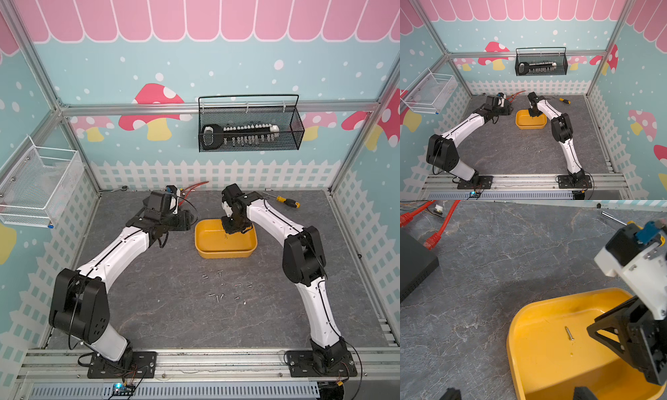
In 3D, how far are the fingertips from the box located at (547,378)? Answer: around 201 mm
